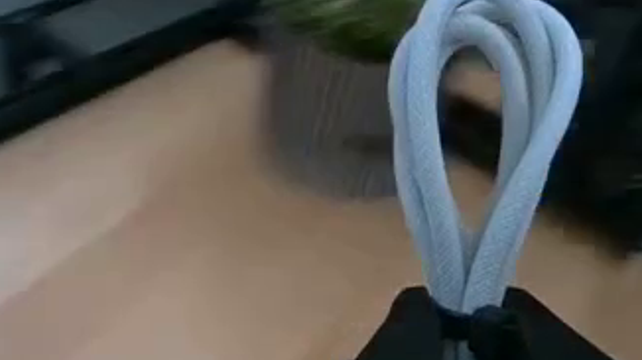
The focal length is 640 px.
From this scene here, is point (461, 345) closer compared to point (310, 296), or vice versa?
point (461, 345)

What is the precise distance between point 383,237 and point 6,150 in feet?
0.83

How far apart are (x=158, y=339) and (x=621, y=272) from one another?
0.34 meters

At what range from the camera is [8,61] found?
519 millimetres

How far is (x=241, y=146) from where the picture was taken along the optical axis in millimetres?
500

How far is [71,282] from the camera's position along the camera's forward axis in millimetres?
374

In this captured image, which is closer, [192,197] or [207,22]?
[192,197]

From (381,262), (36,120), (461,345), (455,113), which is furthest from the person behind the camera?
(455,113)

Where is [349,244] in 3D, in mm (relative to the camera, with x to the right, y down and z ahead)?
(21, 45, 438)

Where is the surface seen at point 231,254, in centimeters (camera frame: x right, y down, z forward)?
(-5.5, 4.8, 41.2)

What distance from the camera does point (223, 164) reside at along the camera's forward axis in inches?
18.85

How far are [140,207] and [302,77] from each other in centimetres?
13.4

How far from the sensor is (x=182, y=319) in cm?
36.6

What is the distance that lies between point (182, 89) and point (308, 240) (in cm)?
19.0

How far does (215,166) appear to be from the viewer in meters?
0.48

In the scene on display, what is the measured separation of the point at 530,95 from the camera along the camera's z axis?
9.4cm

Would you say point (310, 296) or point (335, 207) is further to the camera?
point (335, 207)

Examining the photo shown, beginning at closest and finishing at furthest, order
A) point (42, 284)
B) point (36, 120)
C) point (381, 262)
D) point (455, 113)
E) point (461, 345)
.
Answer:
point (461, 345) < point (42, 284) < point (381, 262) < point (36, 120) < point (455, 113)

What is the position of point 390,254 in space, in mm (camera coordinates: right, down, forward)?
(49, 52, 438)

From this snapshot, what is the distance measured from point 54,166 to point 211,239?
117mm

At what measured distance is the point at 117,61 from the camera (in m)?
0.52

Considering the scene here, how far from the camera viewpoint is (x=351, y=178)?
0.46 metres

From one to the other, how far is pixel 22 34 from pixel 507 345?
506 mm
